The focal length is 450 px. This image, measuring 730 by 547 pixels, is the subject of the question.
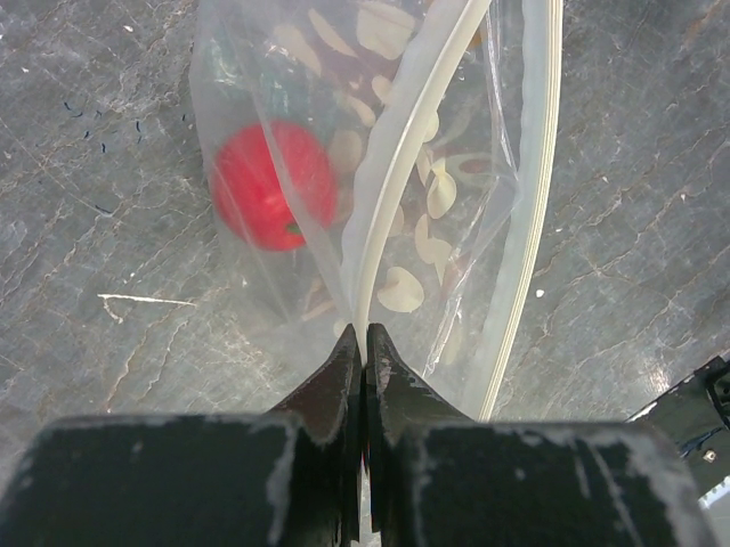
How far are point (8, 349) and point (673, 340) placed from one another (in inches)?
21.21

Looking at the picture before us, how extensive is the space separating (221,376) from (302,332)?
0.228ft

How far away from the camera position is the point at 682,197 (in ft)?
1.272

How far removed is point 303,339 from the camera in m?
0.344

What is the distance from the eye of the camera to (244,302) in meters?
0.334

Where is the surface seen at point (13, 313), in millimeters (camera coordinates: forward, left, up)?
(308, 252, -29)

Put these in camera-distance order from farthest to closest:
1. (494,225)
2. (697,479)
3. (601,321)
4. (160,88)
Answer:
(697,479) → (601,321) → (494,225) → (160,88)

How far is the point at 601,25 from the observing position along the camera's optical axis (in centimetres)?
35.8

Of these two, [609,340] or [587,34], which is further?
[609,340]

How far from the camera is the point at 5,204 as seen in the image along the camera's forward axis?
0.300m

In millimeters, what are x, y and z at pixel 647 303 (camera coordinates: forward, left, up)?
(393, -245, -28)

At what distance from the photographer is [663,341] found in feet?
1.312

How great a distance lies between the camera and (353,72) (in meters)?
0.321

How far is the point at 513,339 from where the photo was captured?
373 millimetres

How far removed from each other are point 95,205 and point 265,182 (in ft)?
0.405

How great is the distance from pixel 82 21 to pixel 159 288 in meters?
0.188

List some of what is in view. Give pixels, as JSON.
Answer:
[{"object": "zipper", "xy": [394, 194]}]
